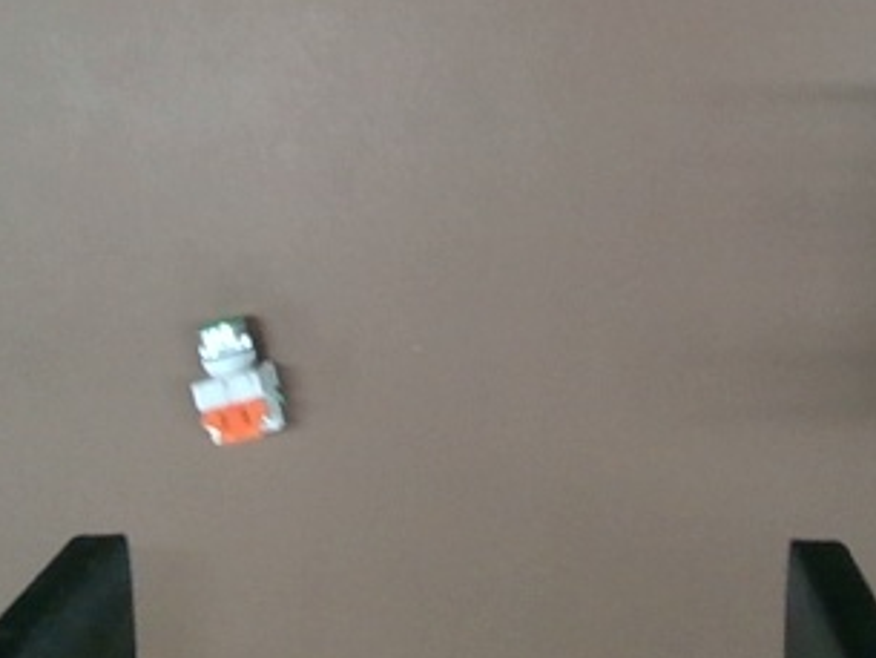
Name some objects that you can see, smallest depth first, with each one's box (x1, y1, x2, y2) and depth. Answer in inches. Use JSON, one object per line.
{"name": "orange plastic object", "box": [201, 397, 270, 445], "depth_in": 22.9}
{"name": "small white orange toy", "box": [190, 316, 287, 445], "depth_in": 23.0}

